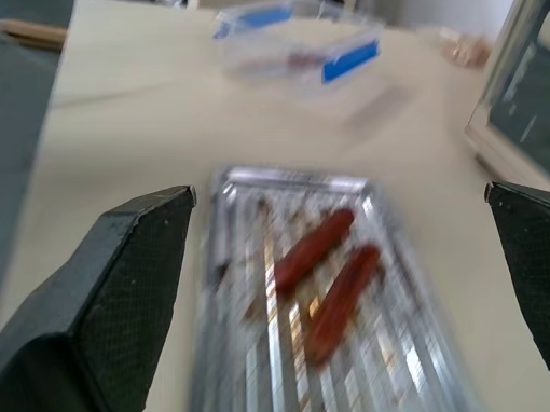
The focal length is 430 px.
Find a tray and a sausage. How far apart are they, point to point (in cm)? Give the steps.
Tray: pixel (393, 379), depth: about 22.5 cm
Sausage: pixel (331, 319), depth: about 23.3 cm
Offset across the image: about 4.4 cm
Depth offset = 23.3 - 22.5 = 0.8 cm
Distance = sqrt(offset across the image^2 + depth offset^2) = sqrt(4.4^2 + 0.8^2) = 4.5 cm
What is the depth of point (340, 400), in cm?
21.1
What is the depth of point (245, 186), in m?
0.334
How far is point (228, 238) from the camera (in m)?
0.282
